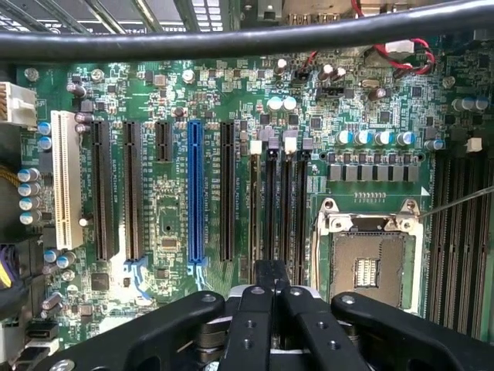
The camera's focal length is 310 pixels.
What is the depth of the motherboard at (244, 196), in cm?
20.5
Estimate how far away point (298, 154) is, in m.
0.197
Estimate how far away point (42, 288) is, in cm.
20.2
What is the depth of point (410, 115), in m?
0.201
